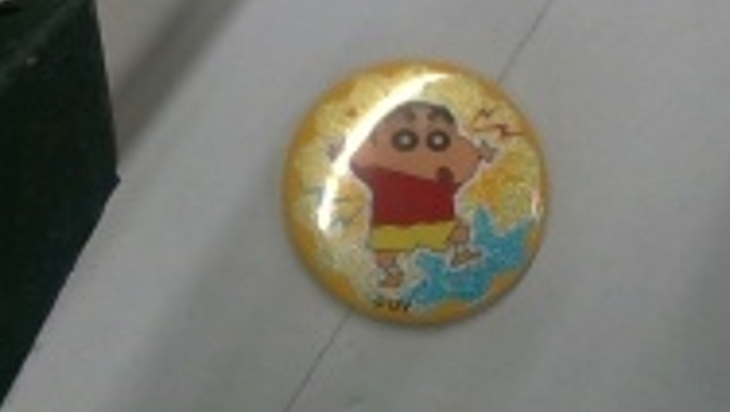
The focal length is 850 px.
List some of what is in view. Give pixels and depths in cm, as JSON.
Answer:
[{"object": "round yellow badge", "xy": [417, 192], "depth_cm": 14.0}]

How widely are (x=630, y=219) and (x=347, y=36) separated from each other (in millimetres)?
59

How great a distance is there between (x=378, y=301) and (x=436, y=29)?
50mm

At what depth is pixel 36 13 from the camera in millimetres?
89

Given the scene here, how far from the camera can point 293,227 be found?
0.464 feet

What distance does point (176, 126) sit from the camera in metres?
0.148

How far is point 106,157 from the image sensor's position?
3.95 inches

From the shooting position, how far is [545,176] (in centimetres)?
14.3

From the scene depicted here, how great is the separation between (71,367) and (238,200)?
0.038 meters

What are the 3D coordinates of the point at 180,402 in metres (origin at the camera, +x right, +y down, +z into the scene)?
(-0.029, 0.031, 0.139)

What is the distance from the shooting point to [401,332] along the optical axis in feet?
0.462

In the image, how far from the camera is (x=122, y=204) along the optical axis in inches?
5.74

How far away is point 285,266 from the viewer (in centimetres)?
14.3

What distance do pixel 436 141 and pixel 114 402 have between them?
67mm

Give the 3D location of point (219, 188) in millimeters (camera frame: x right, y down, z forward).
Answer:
(-25, -3, 146)
